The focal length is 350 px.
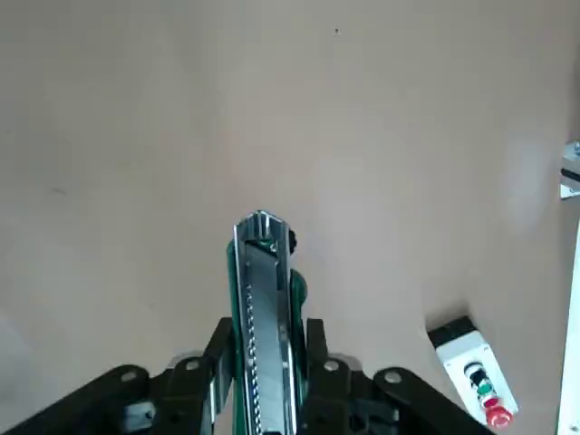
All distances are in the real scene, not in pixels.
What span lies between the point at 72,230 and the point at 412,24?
492mm

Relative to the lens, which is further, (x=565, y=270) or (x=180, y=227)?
(x=565, y=270)

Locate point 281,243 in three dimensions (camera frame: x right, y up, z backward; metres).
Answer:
(-0.004, -0.008, -0.139)

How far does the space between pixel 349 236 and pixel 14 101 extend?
43.7cm

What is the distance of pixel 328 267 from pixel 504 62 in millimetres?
332

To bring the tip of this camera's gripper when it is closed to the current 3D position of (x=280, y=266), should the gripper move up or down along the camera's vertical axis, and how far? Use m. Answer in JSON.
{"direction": "up", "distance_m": 0.033}

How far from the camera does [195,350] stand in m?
0.554

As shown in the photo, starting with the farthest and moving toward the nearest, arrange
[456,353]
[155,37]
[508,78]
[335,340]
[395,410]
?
1. [335,340]
2. [456,353]
3. [508,78]
4. [155,37]
5. [395,410]

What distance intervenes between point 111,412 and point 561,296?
0.644 metres

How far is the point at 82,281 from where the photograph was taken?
500 millimetres

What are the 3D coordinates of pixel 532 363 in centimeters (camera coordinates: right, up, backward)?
(40.7, -23.9, -58.9)

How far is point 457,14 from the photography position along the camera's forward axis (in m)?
0.382

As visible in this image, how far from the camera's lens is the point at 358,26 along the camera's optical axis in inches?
15.11

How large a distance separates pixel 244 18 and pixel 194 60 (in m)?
0.071

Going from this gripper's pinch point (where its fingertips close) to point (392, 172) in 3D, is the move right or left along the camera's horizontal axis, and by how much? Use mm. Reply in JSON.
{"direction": "right", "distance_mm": 138}

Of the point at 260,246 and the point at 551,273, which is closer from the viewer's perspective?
the point at 260,246

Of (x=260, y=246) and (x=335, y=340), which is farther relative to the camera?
(x=335, y=340)

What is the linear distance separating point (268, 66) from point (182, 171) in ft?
0.540

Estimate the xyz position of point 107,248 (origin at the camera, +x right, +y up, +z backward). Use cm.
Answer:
(-25.3, -3.6, -48.1)

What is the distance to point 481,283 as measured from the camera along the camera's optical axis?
1.712 ft

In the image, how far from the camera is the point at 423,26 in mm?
386

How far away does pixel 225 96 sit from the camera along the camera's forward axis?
408 mm

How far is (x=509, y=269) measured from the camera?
0.514 metres

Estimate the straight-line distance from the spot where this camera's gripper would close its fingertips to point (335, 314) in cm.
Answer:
39.8

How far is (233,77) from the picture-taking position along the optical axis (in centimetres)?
40.1

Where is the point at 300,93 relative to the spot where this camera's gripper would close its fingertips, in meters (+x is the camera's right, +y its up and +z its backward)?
(0.019, 0.201, -0.254)

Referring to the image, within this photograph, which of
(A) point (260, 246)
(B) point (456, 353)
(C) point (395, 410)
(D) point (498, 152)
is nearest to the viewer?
(C) point (395, 410)
